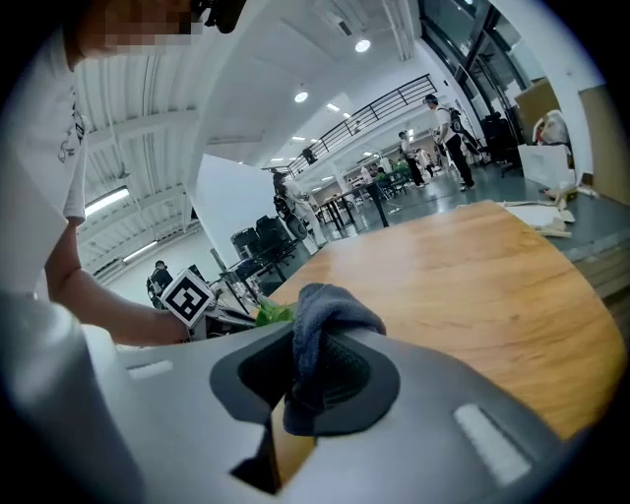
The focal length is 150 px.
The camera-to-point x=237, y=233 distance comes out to 3.11 meters.
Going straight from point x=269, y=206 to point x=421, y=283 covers 4.52 meters.
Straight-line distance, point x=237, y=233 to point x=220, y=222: 0.45 meters.
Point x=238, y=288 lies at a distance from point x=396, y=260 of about 2.61 meters.
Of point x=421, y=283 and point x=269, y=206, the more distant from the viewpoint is point x=269, y=206.
